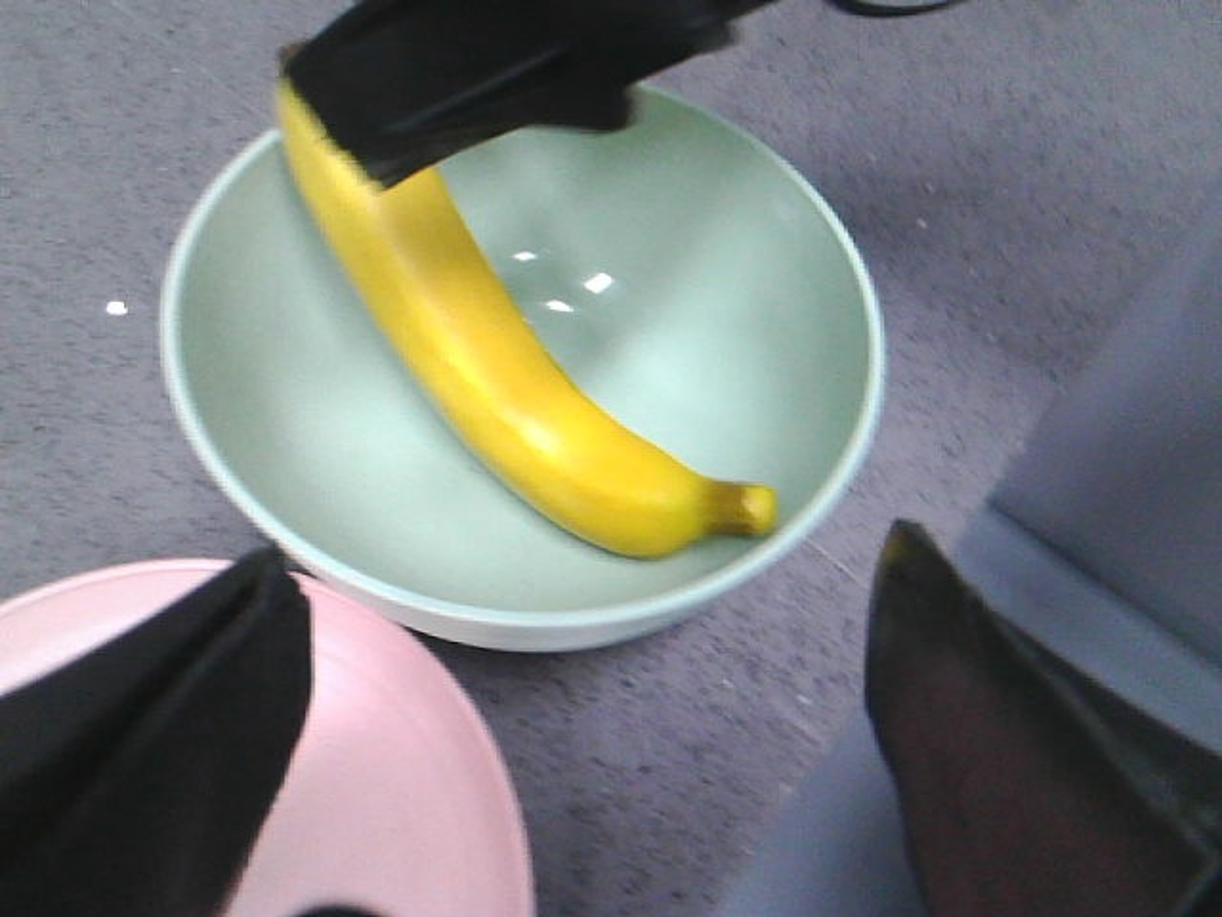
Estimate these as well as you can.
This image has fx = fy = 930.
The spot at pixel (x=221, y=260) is 78mm above the table.
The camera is 291mm above the table.
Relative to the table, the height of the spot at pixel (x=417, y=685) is 24mm.
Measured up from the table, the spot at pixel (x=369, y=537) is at 24mm.
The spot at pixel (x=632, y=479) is 52mm above the table.
